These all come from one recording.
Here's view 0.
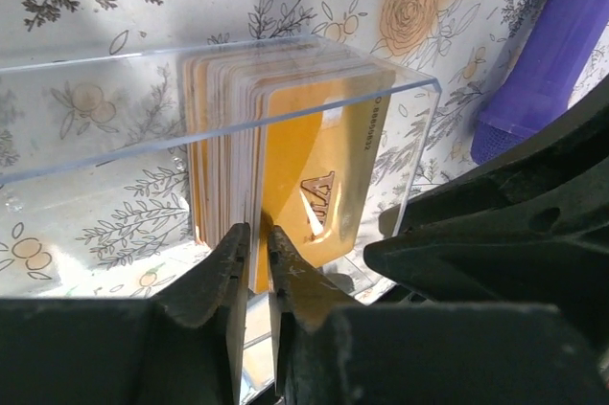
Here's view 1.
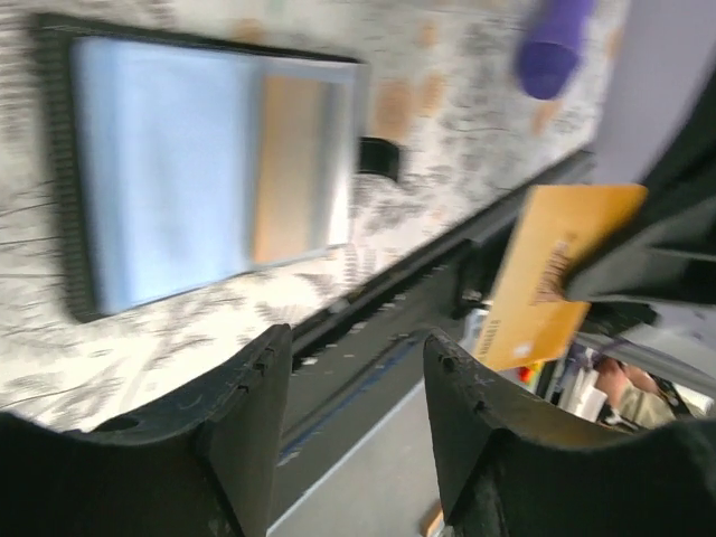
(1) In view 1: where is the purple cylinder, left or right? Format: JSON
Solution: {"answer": "right"}
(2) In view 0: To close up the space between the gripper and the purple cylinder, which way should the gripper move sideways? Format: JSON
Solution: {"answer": "right"}
